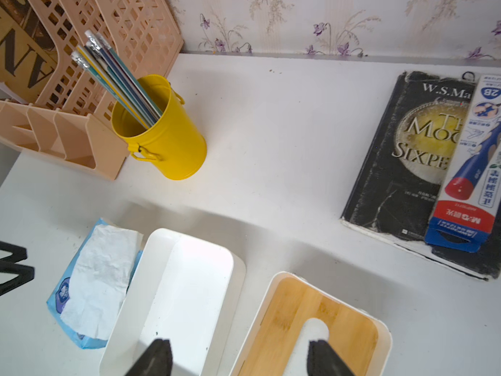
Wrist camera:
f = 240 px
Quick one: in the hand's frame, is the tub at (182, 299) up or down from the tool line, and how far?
Down: 168 mm.
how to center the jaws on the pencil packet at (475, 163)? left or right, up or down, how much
Right: 256 mm, up: 16 mm.
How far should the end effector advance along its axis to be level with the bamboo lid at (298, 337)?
134 mm.
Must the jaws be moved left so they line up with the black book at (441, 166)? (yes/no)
No.
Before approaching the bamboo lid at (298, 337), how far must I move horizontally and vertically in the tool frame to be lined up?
Right: 73 mm, down: 160 mm.
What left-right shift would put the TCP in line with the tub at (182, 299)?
Left: 76 mm.
